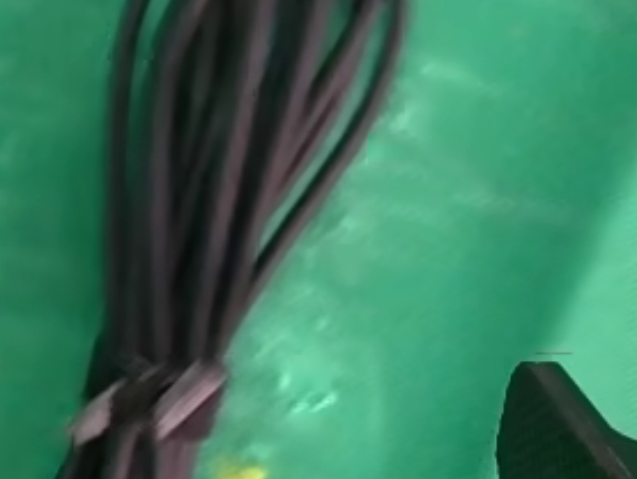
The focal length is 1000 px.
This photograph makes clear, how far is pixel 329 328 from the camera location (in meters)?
0.20

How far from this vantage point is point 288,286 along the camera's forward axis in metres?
0.20

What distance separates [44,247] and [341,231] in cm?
5.7

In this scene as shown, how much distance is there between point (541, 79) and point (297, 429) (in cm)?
8.2

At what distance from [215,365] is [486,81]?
75 millimetres

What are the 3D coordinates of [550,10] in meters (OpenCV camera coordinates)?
(0.042, -0.042, 0.202)

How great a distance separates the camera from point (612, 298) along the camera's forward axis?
0.692ft

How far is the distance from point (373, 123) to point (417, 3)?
2.3 cm

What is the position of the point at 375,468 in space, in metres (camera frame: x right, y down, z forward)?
(0.011, 0.047, 0.206)

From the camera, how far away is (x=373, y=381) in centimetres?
20.4

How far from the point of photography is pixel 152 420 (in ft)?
0.57

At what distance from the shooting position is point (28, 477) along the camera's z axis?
7.58 inches

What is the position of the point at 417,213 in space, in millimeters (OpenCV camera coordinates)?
(18, -5, 201)

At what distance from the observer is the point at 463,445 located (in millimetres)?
209

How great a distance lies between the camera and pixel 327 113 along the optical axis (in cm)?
18.5

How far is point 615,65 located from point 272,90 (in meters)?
0.07

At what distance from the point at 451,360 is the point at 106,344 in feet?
0.23

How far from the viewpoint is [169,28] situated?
175 millimetres
